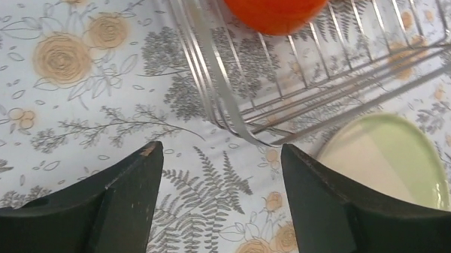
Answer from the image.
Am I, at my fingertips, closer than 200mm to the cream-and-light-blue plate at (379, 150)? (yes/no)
No
